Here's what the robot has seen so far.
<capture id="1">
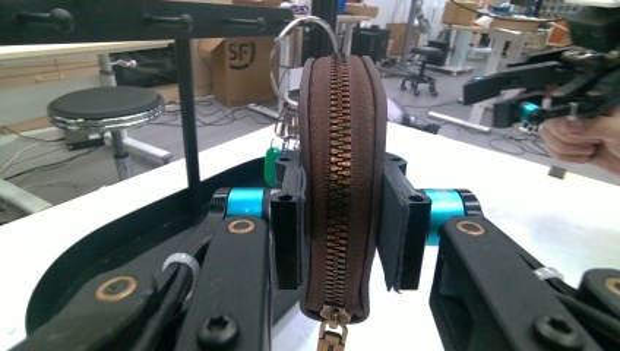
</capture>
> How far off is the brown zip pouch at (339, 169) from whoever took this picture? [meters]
0.09 m
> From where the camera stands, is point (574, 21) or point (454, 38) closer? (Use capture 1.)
point (574, 21)
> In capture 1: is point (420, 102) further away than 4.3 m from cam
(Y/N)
N
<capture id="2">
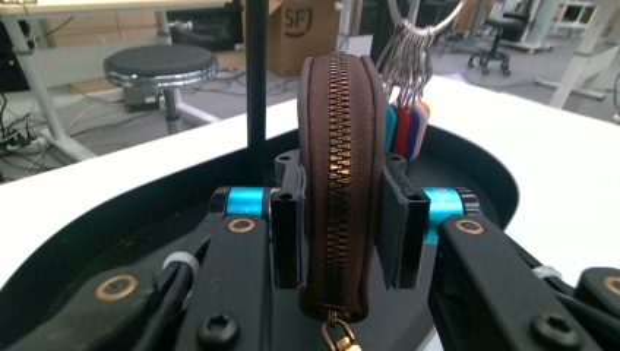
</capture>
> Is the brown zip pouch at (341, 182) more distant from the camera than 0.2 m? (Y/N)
N
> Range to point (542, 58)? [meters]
3.42 m
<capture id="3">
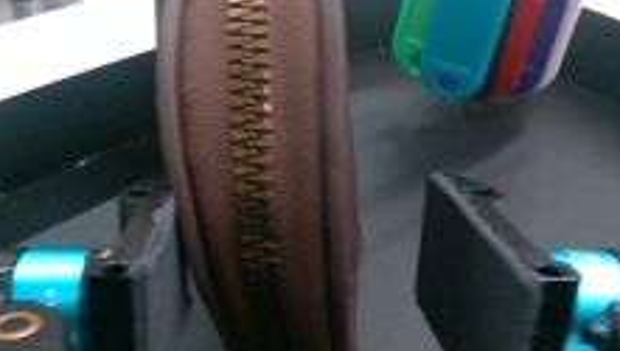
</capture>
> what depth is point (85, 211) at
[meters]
0.17 m
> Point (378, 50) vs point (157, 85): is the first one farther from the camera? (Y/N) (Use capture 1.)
Y
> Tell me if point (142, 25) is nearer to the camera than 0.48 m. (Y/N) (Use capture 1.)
Y
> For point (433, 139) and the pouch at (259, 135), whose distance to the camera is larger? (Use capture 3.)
point (433, 139)
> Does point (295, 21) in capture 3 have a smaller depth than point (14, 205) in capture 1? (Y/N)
Y
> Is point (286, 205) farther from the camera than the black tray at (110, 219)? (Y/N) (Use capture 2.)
N
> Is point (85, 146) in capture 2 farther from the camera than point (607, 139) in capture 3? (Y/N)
Y
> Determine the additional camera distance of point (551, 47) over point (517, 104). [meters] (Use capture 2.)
3.41 m
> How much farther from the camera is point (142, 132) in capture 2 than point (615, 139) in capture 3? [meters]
1.39 m
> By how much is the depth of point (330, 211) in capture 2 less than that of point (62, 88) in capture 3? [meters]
0.07 m
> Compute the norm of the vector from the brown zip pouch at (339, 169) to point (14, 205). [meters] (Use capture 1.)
1.66 m
